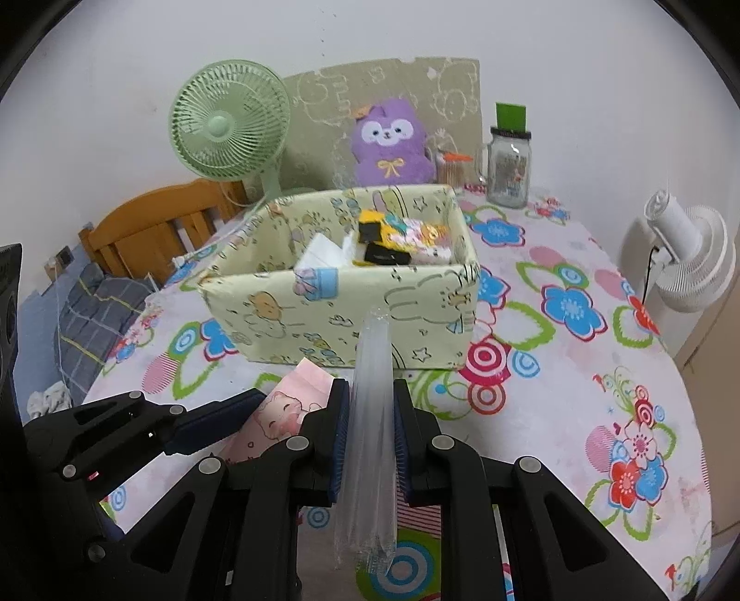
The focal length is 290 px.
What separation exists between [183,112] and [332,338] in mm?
443

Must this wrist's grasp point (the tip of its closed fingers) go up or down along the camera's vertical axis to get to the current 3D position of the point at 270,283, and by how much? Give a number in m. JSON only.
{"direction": "up", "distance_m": 0.057}

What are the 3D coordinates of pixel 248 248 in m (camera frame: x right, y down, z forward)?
(-0.109, -0.062, 0.240)

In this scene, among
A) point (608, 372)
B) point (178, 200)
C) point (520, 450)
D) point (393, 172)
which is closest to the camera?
point (520, 450)

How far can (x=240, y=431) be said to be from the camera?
123mm

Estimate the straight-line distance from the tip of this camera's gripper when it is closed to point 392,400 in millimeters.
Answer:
28

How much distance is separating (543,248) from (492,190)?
162 millimetres

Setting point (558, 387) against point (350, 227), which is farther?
point (350, 227)

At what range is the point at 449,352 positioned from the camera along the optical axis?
0.637ft

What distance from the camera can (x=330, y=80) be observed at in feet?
1.39

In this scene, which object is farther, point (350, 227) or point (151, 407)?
point (350, 227)

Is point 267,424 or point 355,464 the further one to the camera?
point 267,424

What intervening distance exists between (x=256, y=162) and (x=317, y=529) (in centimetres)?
48.0

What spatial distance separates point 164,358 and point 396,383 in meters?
0.30

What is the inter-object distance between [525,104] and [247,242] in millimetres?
577

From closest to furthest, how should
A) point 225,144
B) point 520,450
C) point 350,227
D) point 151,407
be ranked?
point 151,407 → point 520,450 → point 350,227 → point 225,144

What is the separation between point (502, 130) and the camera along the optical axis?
1.135ft

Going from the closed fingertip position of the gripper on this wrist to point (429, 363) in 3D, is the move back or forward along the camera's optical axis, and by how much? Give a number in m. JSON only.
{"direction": "forward", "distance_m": 0.075}

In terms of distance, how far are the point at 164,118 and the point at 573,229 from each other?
0.96 meters

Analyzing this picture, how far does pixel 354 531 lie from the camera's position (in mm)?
69

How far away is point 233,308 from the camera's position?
18.3cm

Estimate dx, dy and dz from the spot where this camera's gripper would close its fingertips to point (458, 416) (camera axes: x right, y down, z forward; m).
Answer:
(0.063, 0.034, 0.057)

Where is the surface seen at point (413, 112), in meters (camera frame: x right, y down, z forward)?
(0.085, -0.384, 0.431)

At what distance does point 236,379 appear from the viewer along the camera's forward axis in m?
0.24

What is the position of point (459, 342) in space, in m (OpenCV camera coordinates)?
(0.063, 0.018, 0.187)

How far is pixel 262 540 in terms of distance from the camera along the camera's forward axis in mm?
43

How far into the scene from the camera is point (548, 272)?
0.942 feet
